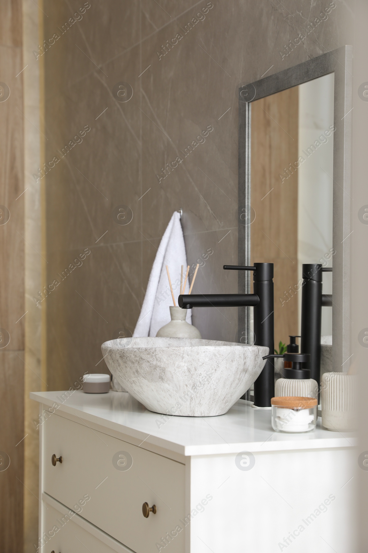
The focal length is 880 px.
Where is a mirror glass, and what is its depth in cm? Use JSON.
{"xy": [294, 195], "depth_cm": 216.1}
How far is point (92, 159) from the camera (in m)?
3.260
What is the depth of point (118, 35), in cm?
304.6
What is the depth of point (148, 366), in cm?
191.1
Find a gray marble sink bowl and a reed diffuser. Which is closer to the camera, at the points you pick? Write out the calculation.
Gray marble sink bowl: pixel (184, 372), depth ≈ 189.6 cm
Reed diffuser: pixel (179, 313), depth ≈ 239.9 cm
Compare the depths: 189.6 < 239.9
Closer: gray marble sink bowl
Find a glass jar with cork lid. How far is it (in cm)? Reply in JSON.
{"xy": [293, 413], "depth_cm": 182.8}
